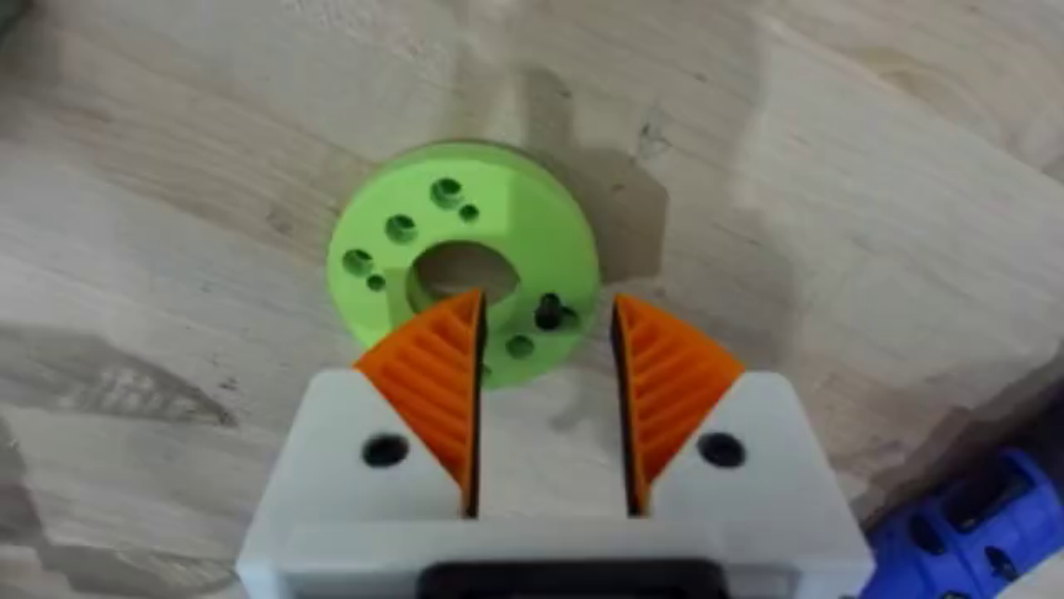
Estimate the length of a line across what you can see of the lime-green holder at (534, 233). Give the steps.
Real size ≈ 8.5 cm
Edge pixels: (339, 215), (595, 299)
Apparent size = √((595 - 339)² + (299 - 215)²) = 269 px
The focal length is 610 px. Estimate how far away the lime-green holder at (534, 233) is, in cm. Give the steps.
Depth = focal length × real size / apparent size = 610 × 8.5 / 269 = 19.3 cm
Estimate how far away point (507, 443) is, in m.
0.264
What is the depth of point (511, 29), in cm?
17.4
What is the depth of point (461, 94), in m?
0.184
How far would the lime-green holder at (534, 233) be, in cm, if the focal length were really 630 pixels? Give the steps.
Depth = focal length × real size / apparent size = 630 × 8.5 / 269 = 19.9 cm
